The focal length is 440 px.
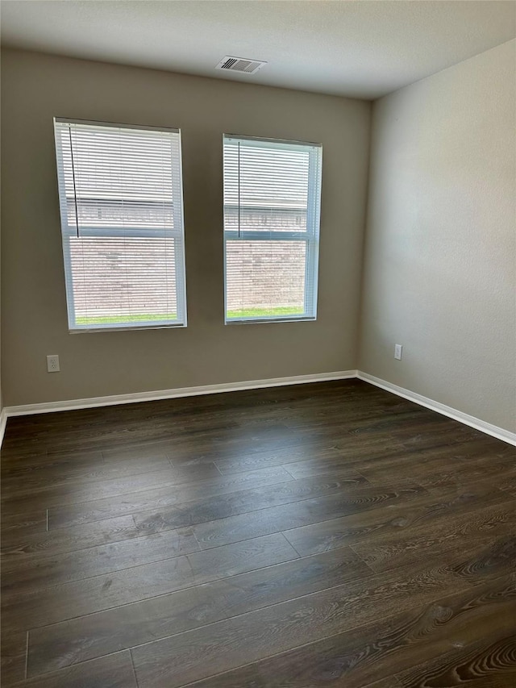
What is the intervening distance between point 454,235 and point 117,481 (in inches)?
113

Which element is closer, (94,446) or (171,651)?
(171,651)

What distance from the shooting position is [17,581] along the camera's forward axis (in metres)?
1.68

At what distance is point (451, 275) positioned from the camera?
335 centimetres

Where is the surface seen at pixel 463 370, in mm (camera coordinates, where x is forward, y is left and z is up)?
(3301, -1536, -199)

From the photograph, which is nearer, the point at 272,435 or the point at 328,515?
the point at 328,515

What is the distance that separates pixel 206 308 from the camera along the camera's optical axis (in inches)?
149

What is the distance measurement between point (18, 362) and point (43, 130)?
1672mm

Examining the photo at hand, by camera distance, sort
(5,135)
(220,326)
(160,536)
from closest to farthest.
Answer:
1. (160,536)
2. (5,135)
3. (220,326)

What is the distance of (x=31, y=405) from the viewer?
3393 mm

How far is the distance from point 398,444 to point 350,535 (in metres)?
1.10

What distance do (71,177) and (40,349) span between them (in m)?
1.29

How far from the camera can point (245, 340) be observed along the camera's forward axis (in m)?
3.98

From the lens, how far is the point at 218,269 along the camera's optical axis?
3.74 metres

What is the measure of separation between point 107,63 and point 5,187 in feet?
3.79

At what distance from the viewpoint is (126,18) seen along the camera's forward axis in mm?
2500

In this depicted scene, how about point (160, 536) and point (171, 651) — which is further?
point (160, 536)

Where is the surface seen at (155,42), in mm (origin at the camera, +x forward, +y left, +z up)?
(2812, 656, 1923)

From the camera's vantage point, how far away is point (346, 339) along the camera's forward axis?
174 inches

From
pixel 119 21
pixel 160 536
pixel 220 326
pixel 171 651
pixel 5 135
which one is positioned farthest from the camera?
pixel 220 326

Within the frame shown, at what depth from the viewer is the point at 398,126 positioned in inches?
148

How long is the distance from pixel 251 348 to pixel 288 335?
38cm

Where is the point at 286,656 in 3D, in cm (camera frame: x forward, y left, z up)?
(139, -9, -98)
